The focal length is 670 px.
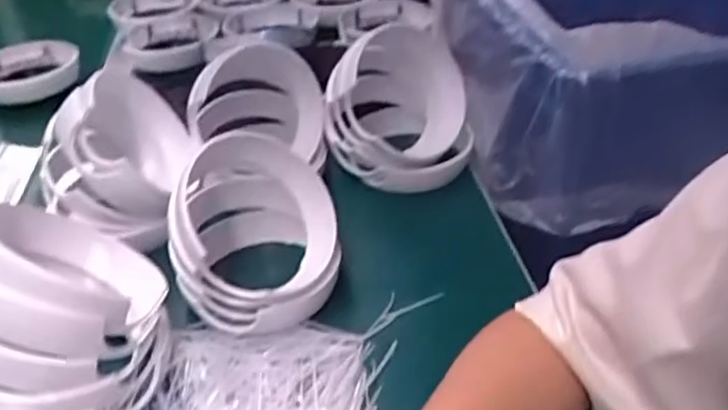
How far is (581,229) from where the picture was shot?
0.544 metres

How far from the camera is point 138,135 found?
1.927ft

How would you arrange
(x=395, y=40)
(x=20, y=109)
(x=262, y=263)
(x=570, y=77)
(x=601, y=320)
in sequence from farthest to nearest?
(x=20, y=109) → (x=395, y=40) → (x=262, y=263) → (x=570, y=77) → (x=601, y=320)

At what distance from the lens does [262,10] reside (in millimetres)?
881

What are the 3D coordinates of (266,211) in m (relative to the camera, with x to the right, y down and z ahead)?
(-0.078, 0.005, 0.535)

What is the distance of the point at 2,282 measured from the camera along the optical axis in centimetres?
34.8

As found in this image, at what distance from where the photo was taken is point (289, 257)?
0.551 metres

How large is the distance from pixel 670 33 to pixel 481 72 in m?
0.296

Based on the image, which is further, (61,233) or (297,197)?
(297,197)

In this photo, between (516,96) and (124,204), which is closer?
(124,204)

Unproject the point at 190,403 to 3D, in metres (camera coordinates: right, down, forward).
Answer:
(-0.107, 0.123, 0.413)

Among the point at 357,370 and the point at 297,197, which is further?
the point at 297,197

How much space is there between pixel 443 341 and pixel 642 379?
0.782ft

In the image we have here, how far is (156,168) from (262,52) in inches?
6.41

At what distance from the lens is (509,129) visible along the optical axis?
58.0 cm

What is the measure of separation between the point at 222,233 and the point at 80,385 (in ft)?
0.605

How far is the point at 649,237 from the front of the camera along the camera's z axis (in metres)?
0.318

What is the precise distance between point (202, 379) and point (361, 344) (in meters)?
0.105

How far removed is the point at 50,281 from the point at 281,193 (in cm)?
20.5

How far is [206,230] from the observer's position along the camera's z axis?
53.0cm

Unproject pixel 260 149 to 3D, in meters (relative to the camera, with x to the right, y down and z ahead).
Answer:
(-0.075, -0.040, 0.483)

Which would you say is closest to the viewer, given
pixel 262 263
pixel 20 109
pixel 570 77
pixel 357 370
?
pixel 357 370

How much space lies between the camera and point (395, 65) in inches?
25.45
